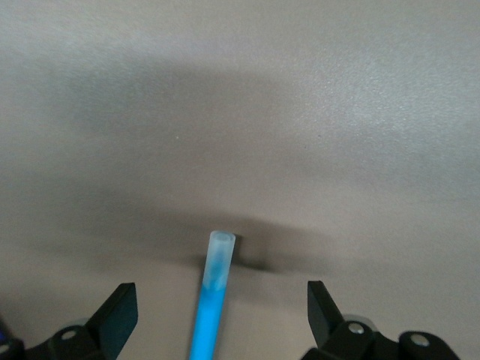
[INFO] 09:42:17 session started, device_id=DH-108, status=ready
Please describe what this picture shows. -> The picture shows a blue, pen-like object with a translucent pale end on a plain greyish-beige surface, with the black fingers of a gripper visible at the lower edge.
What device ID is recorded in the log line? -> DH-108
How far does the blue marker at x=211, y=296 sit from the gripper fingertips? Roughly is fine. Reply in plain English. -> The gap is 1 inch.
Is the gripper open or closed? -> The gripper is open.
